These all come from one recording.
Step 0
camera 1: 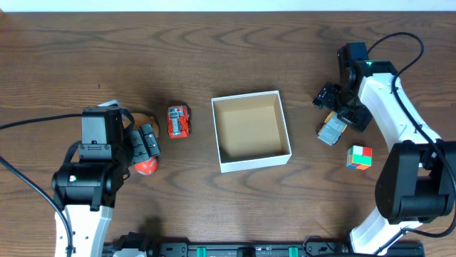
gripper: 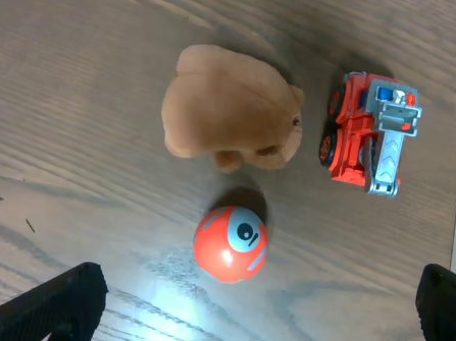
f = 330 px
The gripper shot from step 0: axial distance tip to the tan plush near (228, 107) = 5 inches
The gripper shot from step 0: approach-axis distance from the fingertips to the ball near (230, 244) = 5 inches
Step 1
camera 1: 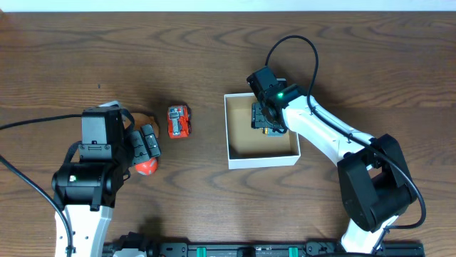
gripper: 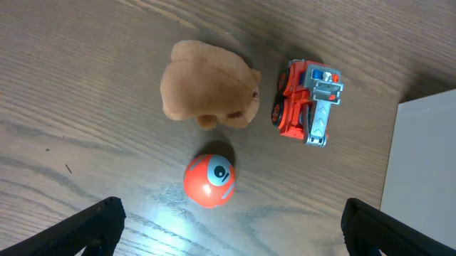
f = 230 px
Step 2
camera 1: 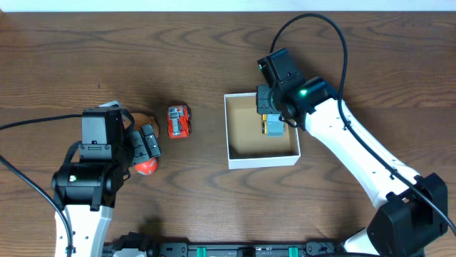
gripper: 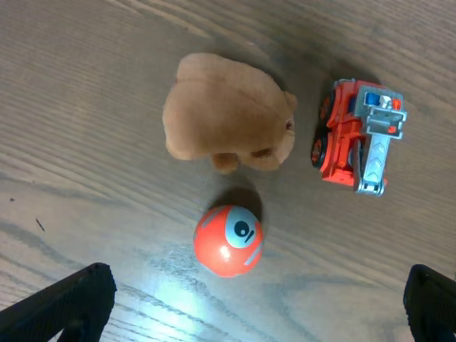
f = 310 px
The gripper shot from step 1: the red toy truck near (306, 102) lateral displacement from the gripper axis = 3 inches right
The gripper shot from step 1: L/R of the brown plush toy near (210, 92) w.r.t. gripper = Left
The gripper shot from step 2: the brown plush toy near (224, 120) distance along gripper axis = 5 inches
